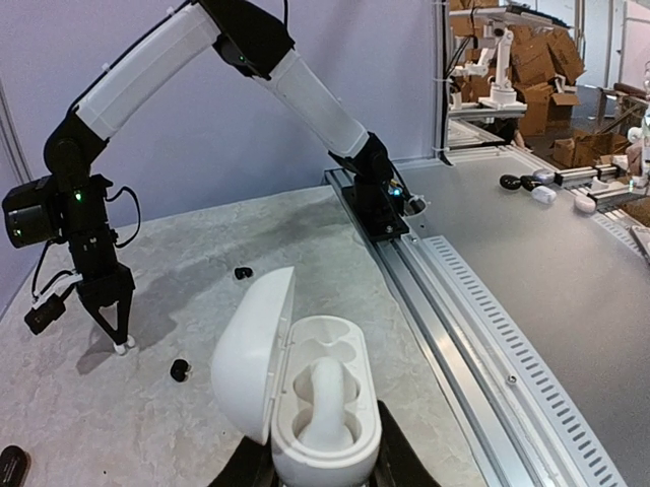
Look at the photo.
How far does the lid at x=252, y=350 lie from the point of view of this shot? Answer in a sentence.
The range from the camera to the lid at x=252, y=350 is 6.8 centimeters.

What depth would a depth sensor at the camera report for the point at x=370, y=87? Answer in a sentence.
The range from the camera to the point at x=370, y=87 is 71.1 centimeters.

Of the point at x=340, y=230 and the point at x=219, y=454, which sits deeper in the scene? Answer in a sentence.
Comparing the point at x=340, y=230 with the point at x=219, y=454, the object at greater depth is the point at x=340, y=230.

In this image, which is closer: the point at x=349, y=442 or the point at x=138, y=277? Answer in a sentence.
Between the point at x=138, y=277 and the point at x=349, y=442, the nearer to the camera turns out to be the point at x=349, y=442.

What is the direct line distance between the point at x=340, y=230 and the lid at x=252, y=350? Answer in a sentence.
From the point at x=340, y=230 to the lid at x=252, y=350 it is 52.5 centimeters.

